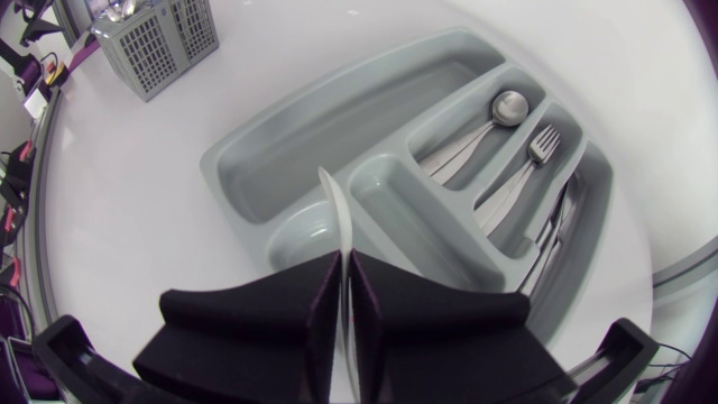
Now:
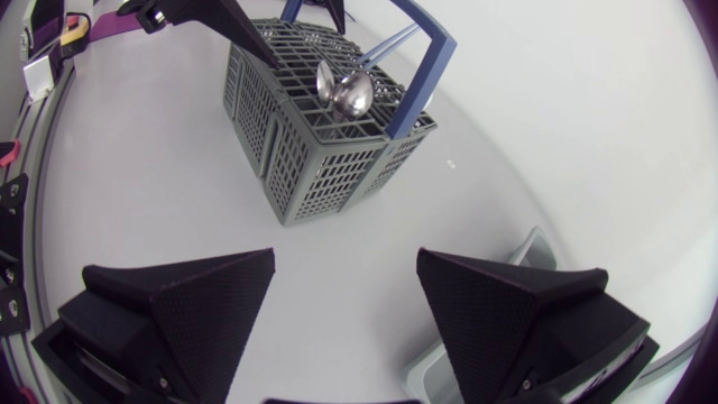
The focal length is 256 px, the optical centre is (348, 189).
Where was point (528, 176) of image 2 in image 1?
[484, 13]
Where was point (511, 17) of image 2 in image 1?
out of view
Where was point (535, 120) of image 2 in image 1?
out of view
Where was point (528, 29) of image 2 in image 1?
out of view
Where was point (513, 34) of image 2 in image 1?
out of view
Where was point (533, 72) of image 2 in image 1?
out of view
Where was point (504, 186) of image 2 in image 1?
[441, 21]
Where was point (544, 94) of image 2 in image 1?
out of view
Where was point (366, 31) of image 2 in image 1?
out of view
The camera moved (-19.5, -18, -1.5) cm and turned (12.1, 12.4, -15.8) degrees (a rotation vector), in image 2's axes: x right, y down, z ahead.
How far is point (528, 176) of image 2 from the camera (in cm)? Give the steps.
Match in image 1: (484, 13)
Lens distortion: too large to triangulate
Depth: about 56.1 cm
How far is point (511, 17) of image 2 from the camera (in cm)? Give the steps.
Match in image 1: out of view, so can't triangulate
Depth: about 45.3 cm
